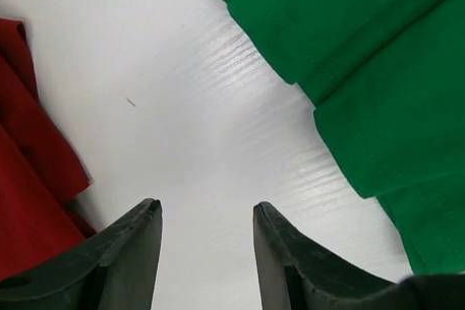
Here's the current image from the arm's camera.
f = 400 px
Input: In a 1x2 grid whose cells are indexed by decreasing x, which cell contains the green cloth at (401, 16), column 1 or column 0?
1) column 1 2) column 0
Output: 2
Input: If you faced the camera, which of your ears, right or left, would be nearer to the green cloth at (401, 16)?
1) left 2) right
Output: 1
